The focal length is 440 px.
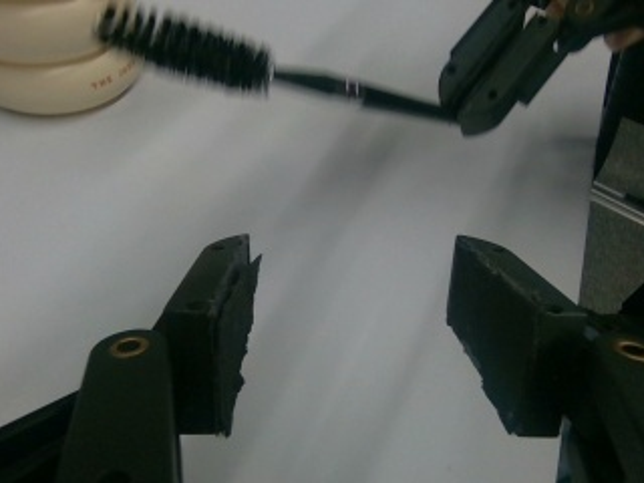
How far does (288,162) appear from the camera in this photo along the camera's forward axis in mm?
257

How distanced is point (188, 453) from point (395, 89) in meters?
0.27

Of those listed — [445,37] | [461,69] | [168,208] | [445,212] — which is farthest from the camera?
[445,37]

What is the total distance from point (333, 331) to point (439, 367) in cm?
5.3

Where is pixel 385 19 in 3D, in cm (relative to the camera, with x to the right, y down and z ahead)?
(5.3, -18.8, 36.8)

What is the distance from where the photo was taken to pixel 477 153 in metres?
0.29

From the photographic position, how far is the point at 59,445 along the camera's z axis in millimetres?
61

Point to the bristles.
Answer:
(190, 49)

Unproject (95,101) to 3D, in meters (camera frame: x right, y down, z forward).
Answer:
(-0.127, -0.078, 0.240)

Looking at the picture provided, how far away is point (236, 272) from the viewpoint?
88 mm

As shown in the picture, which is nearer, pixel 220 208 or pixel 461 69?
pixel 461 69

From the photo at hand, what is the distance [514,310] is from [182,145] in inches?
8.46

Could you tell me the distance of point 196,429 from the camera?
7.4cm

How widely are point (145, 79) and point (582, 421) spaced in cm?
28.5

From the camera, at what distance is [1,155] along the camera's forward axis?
8.65 inches

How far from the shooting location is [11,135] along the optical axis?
228mm

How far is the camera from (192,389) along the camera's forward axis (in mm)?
72

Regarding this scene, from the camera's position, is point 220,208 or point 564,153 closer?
point 220,208
